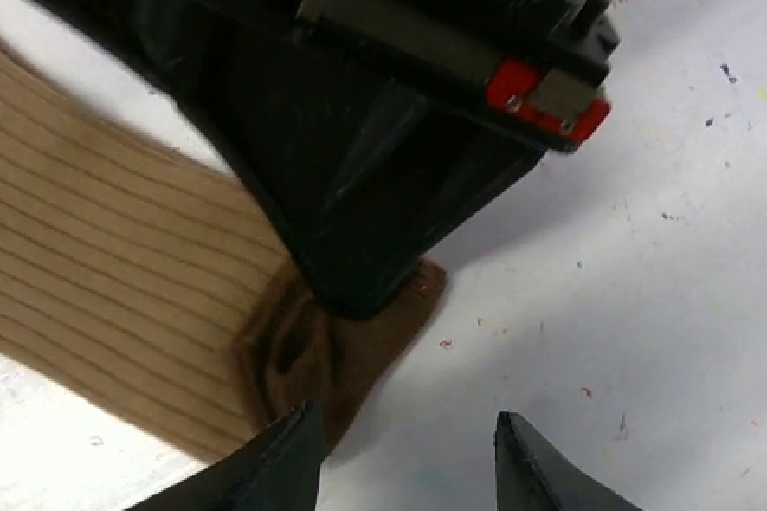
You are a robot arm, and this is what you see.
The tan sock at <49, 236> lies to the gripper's left.
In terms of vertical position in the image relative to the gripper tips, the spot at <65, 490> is further down.
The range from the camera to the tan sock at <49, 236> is 18.1 centimeters.
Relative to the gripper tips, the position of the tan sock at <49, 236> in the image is higher.
